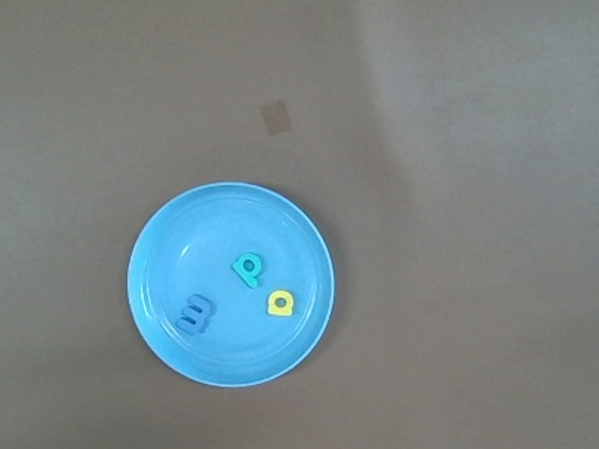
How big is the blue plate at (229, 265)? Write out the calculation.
Physical size ≈ 19.8 cm
Edges: (128, 284), (334, 284)
Size in pixels = 334 - 128 = 206 px
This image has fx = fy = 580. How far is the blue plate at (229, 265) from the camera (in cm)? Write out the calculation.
Distance = focal length × physical size / size in pixels = 580 × 19.8 / 206 = 55.7 cm
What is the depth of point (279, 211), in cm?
55.2
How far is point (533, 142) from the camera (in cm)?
55.3
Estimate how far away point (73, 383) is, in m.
0.588
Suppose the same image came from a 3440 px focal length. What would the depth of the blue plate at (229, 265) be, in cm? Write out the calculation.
Distance = focal length × physical size / size in pixels = 3440 × 19.8 / 206 = 330.6 cm
